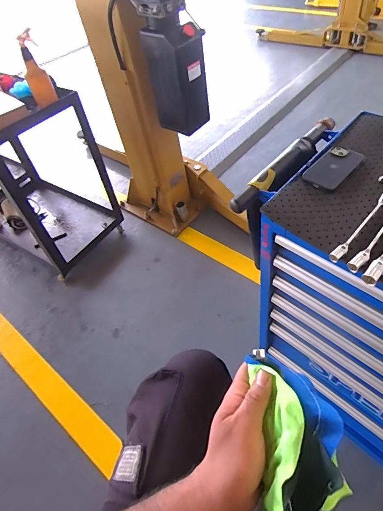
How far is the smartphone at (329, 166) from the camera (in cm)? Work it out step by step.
Opposite edges: (313, 186), (351, 149)
Physical span parallel to the image plane ~ 11.6 cm
Apparent span = sqrt((351 - 313)**2 + (186 - 149)**2) = 53 px
Focal length ~ 340 px
Depth = focal length * physical span / apparent span = 340 * 11.6 / 53 = 74.4 cm
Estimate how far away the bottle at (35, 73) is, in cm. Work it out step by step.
Opposite edges: (18, 35), (50, 104)
Physical span parallel to the image plane ~ 29.9 cm
Apparent span = sqrt((50 - 18)**2 + (104 - 35)**2) = 76 px
Depth = focal length * physical span / apparent span = 340 * 29.9 / 76 = 133.8 cm
